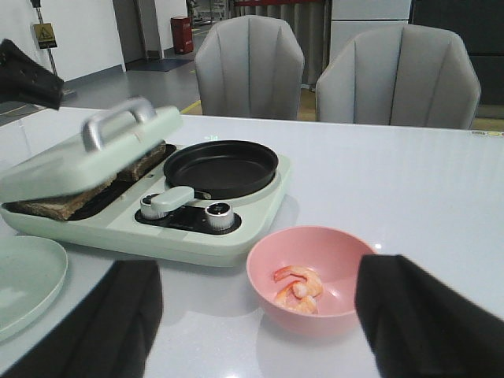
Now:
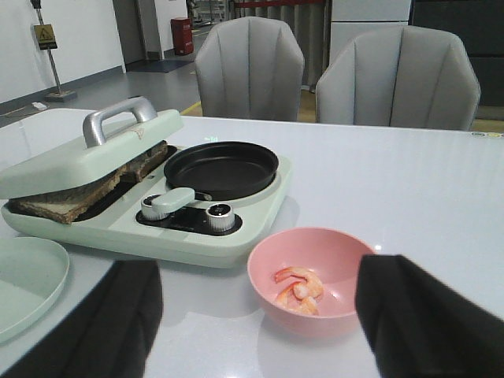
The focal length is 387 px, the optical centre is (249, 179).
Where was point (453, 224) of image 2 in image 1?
[453, 223]
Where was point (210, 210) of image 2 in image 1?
[209, 209]
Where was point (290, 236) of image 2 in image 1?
[290, 235]
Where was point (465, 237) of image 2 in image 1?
[464, 236]
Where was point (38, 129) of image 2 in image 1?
[37, 128]
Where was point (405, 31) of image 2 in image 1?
[406, 30]
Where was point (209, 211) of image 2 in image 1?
[208, 210]
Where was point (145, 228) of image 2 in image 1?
[144, 227]
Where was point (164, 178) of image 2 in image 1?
[163, 177]
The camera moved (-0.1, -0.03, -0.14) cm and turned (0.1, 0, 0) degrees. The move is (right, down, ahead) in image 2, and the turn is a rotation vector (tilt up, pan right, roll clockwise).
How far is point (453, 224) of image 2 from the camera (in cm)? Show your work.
Same point in image 1: (453, 223)
Lens distortion: small
Without the rotation = (453, 223) rotated by (-0.1, 0, 0) degrees = (453, 224)
Shift in x = 453 − 453 = 0 px, too small to triangulate
Depth ≈ 53.7 cm
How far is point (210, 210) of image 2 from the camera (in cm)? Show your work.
Same point in image 1: (209, 209)
Lens distortion: small
Without the rotation = (209, 209) rotated by (-0.1, 0, 0) degrees = (209, 210)
Shift in x = 209 − 210 = -1 px, too small to triangulate
Depth ≈ 44.3 cm
